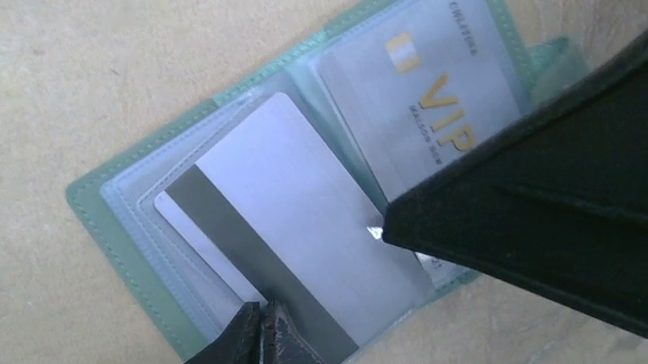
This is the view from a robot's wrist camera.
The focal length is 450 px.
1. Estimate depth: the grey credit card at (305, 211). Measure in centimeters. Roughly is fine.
15 cm
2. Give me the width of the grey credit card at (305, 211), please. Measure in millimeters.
56 mm
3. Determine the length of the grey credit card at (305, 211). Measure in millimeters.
90 mm
